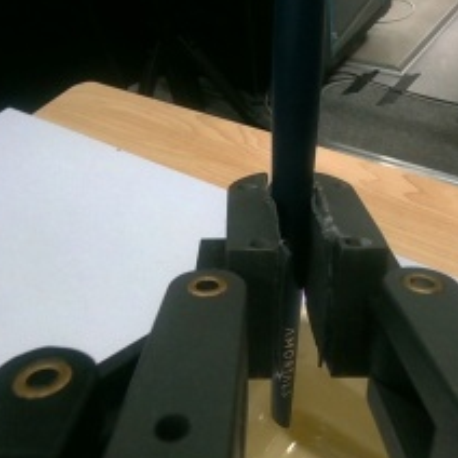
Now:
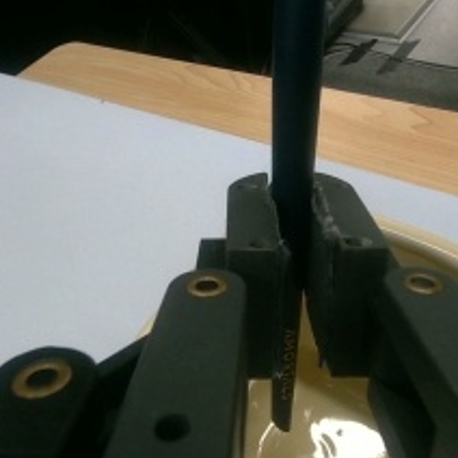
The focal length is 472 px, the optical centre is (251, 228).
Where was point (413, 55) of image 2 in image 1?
[413, 88]
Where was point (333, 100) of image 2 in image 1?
[333, 163]
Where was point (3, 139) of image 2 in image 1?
[23, 180]
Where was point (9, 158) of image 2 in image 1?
[29, 201]
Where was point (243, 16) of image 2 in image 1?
[249, 44]
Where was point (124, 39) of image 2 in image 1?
[133, 62]
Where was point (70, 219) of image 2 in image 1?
[86, 267]
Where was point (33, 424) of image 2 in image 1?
on the gripper
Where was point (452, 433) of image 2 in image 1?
on the gripper
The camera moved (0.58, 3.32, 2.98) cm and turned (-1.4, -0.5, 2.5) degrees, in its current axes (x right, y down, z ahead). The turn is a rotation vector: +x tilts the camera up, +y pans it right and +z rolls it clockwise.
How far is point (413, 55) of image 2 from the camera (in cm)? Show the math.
In image 1: (413, 88)
Lens distortion: small
Without the rotation = (413, 88) rotated by (1.4, 0.5, -2.5) degrees = (412, 68)
Shift in y = 68 - 55 = 13 px
Pixels from centre = 68 - 228 = -160 px
Depth = (focal length × move down - pixels from centre × move ahead) / shift = (472 × 3.32 - (-160) × 2.98) / 13 = (1567.04 - (-476.8)) / 13 = 2043.84 / 13 = 157.2 cm
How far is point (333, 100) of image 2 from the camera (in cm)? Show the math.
In image 1: (333, 163)
Lens distortion: small
Without the rotation = (333, 163) rotated by (1.4, 0.5, -2.5) degrees = (334, 147)
Shift in y = 147 - 100 = 47 px
Pixels from centre = 147 - 228 = -81 px
Depth = (focal length × move down - pixels from centre × move ahead) / shift = (472 × 3.32 - (-81) × 2.98) / 47 = (1567.04 - (-241.38)) / 47 = 1808.42 / 47 = 38.5 cm
